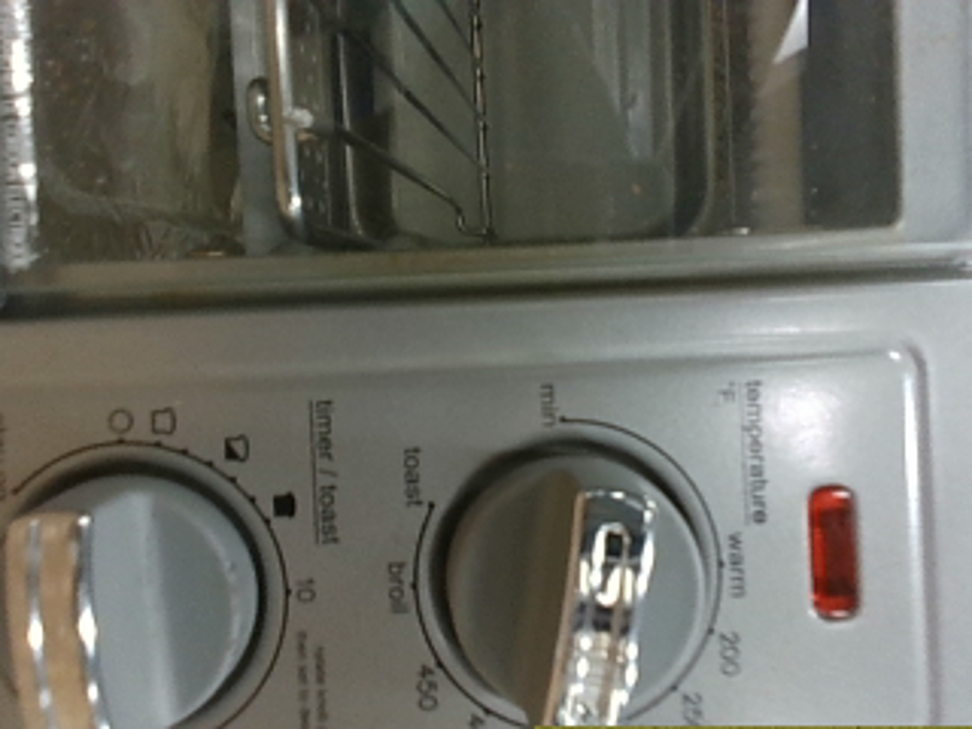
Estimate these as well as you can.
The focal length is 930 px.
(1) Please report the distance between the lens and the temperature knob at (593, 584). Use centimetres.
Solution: 10.9 cm
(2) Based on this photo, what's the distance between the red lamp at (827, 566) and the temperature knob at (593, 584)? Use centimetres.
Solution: 4.5 cm
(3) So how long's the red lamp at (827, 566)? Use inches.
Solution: 0.8 in
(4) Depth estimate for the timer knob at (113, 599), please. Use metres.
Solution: 0.116 m
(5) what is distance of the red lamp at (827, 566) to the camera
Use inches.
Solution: 5.3 in
